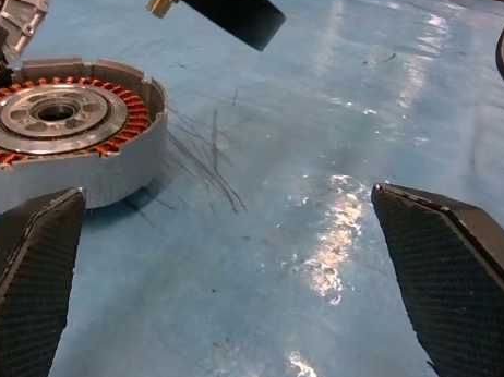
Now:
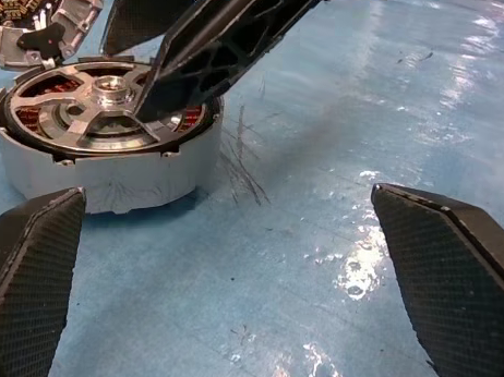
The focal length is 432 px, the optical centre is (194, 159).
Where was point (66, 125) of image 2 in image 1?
[7, 129]
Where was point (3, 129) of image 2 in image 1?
out of view
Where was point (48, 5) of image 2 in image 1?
out of view
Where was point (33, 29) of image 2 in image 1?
out of view
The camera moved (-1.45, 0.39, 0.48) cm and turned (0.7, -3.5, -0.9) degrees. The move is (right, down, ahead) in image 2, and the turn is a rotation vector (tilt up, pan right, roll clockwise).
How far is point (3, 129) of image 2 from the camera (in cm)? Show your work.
In image 1: out of view, so can't triangulate
Depth by eye: about 17.3 cm
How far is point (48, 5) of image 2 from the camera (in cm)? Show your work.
In image 1: out of view, so can't triangulate
Depth by eye: about 22.7 cm
